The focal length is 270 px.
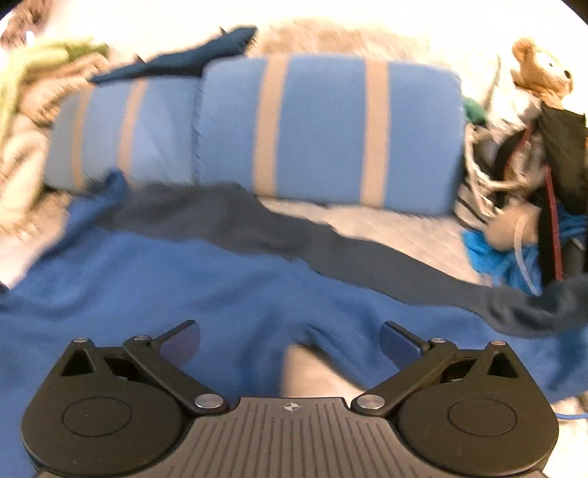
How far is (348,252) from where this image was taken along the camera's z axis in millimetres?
375

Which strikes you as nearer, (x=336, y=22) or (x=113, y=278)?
(x=113, y=278)

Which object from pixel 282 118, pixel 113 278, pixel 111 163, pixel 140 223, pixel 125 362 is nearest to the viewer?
pixel 125 362

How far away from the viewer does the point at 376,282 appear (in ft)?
1.059

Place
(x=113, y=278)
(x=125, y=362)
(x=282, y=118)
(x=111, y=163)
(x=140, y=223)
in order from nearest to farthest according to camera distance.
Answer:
(x=125, y=362)
(x=113, y=278)
(x=140, y=223)
(x=282, y=118)
(x=111, y=163)

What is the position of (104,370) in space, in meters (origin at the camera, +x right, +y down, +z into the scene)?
(-0.052, 0.031, 0.060)

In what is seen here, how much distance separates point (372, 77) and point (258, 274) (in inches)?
17.00

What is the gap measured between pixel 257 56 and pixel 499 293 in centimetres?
64.4

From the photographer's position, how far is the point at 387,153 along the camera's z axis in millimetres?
472

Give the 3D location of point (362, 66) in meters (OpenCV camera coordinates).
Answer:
(0.142, -0.382, 0.442)

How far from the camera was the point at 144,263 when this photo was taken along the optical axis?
0.367 meters

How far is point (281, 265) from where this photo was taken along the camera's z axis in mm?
356

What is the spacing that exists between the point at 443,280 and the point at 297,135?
0.370m

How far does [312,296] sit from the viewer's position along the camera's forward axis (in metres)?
0.306

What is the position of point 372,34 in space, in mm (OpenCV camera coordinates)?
(195, -532, 477)

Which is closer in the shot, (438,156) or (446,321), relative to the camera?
(446,321)

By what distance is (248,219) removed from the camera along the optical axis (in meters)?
0.425

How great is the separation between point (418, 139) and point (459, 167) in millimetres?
101

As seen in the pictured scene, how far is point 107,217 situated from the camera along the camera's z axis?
45.4 centimetres

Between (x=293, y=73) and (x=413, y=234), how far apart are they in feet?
1.279

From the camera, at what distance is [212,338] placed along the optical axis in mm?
260

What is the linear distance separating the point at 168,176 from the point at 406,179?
20.23 inches

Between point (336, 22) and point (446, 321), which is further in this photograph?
point (336, 22)
